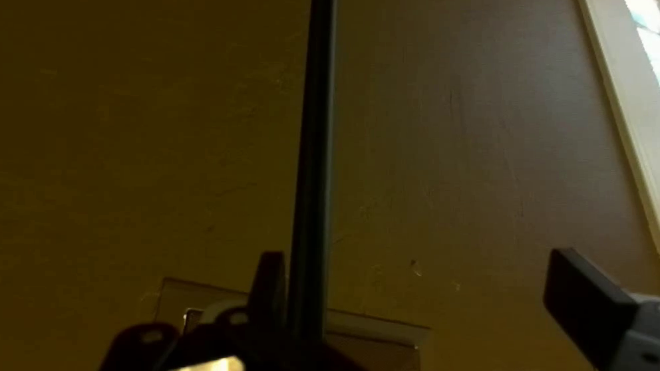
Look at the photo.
**Depth estimate for the surface at x=499, y=52, please. No need to be exact.**
711 millimeters

**How much more depth does the surface at x=653, y=189 have than the surface at x=392, y=222? No need to be exact.**
225 millimeters

**What's the distance between the surface at x=169, y=6 and the surface at x=110, y=159? No need to be exact.**
183 millimeters

**farther from camera: the surface at x=169, y=6 or the surface at x=30, y=157?**
the surface at x=169, y=6

**Straight-line distance, the surface at x=30, y=157 to the surface at x=24, y=201? No need to be exact.**
36 millimeters

**Estimate depth: the surface at x=24, y=201. No need to be exact.**
360 millimeters

**Give an estimate of the distance between the surface at x=499, y=52 and the surface at x=392, y=222. No need to be exact.**
358 millimeters

**How far does the camera sit from the surface at x=110, y=159? No need to be exact.**
401 millimeters

